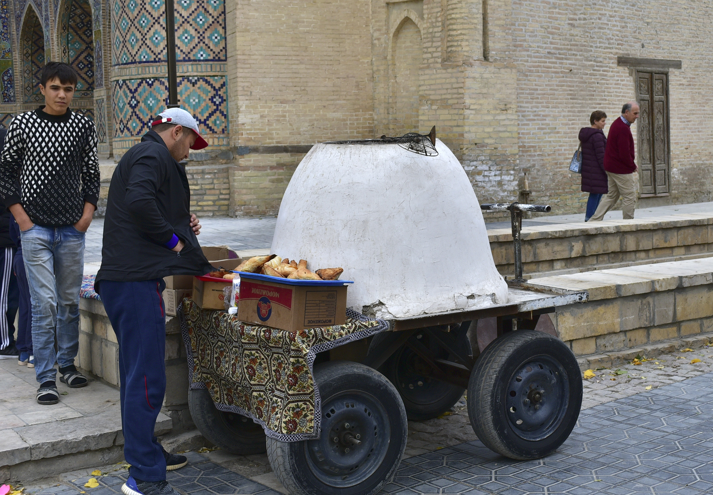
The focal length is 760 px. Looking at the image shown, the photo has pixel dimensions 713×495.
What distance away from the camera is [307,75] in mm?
14000

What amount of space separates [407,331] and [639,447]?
1.49 metres

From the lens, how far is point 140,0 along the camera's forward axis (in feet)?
44.0

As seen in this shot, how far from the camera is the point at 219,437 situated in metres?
4.40

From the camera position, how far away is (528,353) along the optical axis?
4.20 m

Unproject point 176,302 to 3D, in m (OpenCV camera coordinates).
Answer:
(-1.03, 0.31, 4.36)

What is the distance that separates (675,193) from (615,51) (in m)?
3.94

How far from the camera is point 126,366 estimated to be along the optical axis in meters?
3.82

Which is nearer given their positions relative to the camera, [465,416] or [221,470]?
[221,470]

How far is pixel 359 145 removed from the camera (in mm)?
4188

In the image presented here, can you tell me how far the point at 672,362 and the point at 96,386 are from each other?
14.9 ft

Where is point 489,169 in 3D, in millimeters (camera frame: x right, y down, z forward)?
(2416, -1425, 13836)

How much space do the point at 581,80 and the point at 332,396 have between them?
1325 centimetres

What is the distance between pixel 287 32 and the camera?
44.9 feet

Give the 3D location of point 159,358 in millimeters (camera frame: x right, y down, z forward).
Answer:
(-971, 547, 3758)

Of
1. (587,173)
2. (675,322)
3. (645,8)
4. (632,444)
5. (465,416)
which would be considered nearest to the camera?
(632,444)

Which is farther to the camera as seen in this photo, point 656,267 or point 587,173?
point 587,173

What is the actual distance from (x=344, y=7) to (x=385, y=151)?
1080 centimetres

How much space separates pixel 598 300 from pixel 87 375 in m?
4.01

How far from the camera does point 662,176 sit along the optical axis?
57.2 ft

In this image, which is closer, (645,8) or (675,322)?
(675,322)

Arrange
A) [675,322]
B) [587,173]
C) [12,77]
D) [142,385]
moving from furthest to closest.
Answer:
[12,77], [587,173], [675,322], [142,385]

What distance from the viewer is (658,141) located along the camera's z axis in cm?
1738
